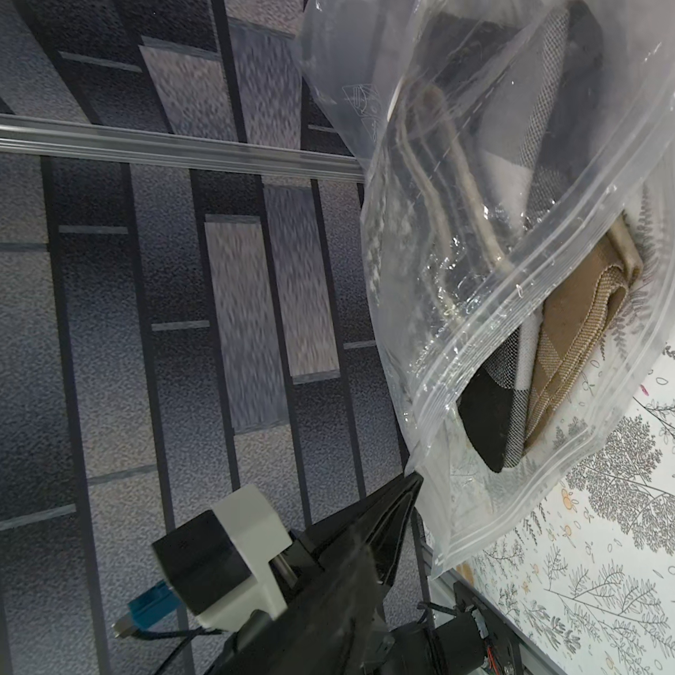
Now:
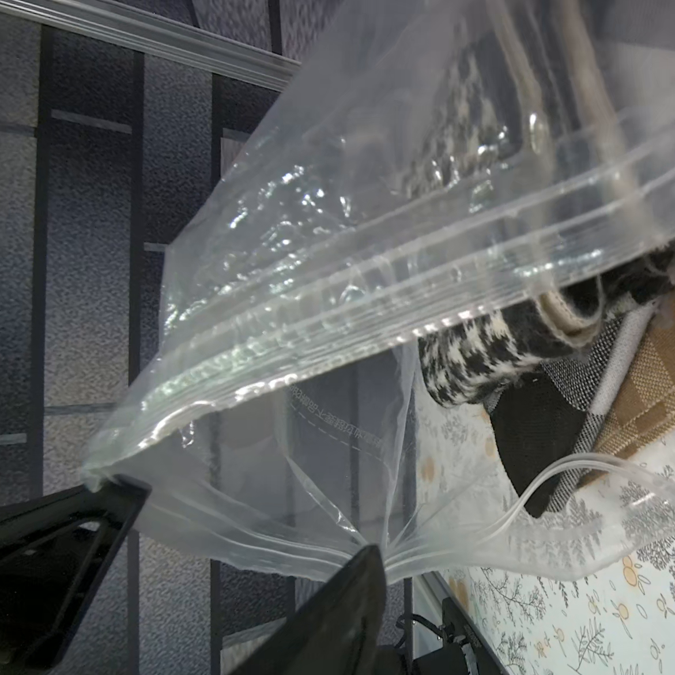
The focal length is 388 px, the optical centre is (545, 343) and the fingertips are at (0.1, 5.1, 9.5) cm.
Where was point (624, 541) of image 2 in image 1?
[560, 479]
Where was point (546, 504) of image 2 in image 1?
[502, 461]
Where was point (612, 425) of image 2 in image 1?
[534, 396]
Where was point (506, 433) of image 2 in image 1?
[467, 418]
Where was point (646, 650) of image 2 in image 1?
[584, 551]
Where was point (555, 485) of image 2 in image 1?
[505, 446]
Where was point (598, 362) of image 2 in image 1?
[511, 353]
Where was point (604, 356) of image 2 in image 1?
[514, 348]
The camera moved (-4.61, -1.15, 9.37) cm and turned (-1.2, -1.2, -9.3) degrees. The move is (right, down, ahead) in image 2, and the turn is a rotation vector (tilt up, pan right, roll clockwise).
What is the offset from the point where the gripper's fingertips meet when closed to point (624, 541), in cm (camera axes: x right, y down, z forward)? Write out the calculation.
In image 1: (560, 479)
Lens distortion: small
Without the rotation = (560, 479) rotated by (1.2, 1.2, 9.3) degrees = (547, 471)
Disparity in x = 547 - 624 = -77 px
Pixels from centre = 547 - 545 = 2 px
Depth = (focal length * move right - pixels from centre * move ahead) / disparity = (388 * (-4.61) - 2 * 9.37) / (-77) = (-1788.68 - 18.74) / (-77) = -1807.42 / (-77) = 23.5 cm
Right of the camera ≈ 4.8 cm
Down from the camera ≈ 11.2 cm
From the fingertips = (right, down, depth) - fingertips = (4.8, 11.2, 23.5) - (0.1, 5.1, 9.5) = (4.7, 6.1, 14.0) cm
Between the fingers? no
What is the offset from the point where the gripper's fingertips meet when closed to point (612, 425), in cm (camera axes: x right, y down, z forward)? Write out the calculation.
In image 1: (534, 396)
Lens distortion: small
Without the rotation = (534, 396) rotated by (1.2, 1.2, 9.3) degrees = (534, 386)
Disparity in x = 534 - 612 = -78 px
Pixels from centre = 534 - 545 = -11 px
Depth = (focal length * move right - pixels from centre * move ahead) / disparity = (388 * (-4.61) - (-11) * 9.37) / (-78) = (-1788.68 - (-103.07)) / (-78) = -1685.61 / (-78) = 21.6 cm
Right of the camera ≈ 3.8 cm
Down from the camera ≈ 4.3 cm
From the fingertips = (right, down, depth) - fingertips = (3.8, 4.3, 21.6) - (0.1, 5.1, 9.5) = (3.7, -0.8, 12.1) cm
Between the fingers? no
